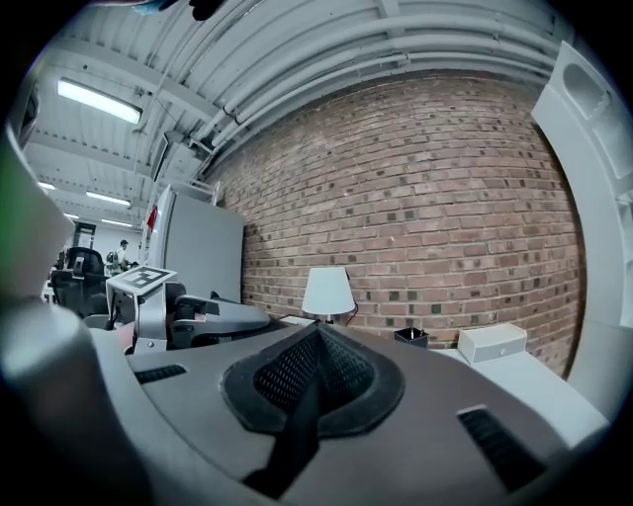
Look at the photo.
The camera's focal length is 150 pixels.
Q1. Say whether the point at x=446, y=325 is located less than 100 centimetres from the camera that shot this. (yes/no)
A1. Yes.

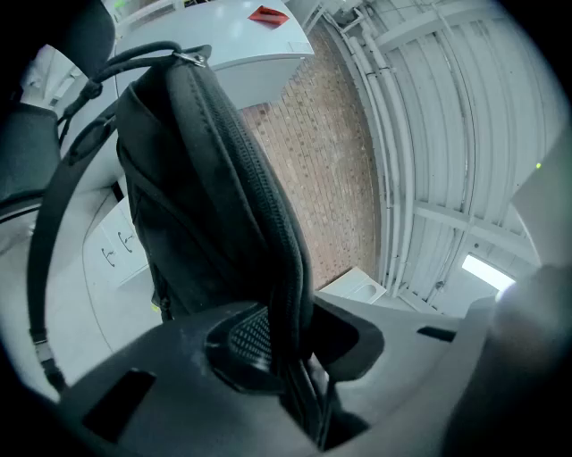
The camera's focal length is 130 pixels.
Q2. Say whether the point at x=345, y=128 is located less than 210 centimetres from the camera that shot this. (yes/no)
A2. Yes.

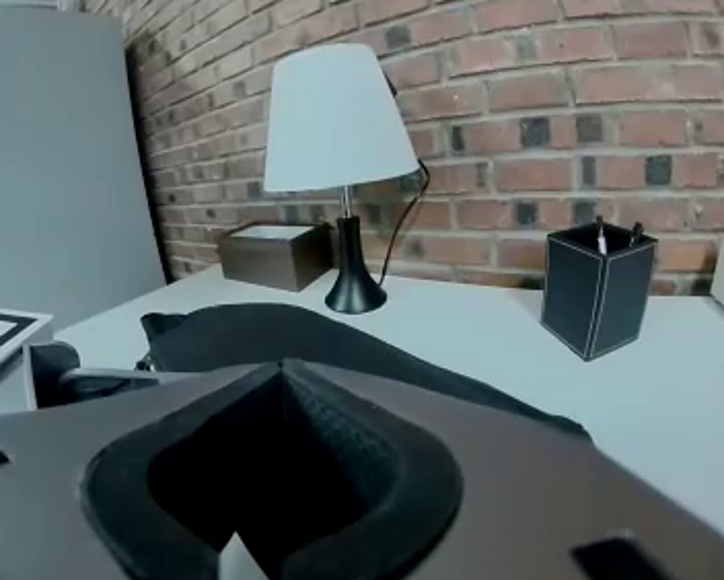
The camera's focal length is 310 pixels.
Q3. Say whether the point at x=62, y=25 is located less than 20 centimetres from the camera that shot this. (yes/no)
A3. No.

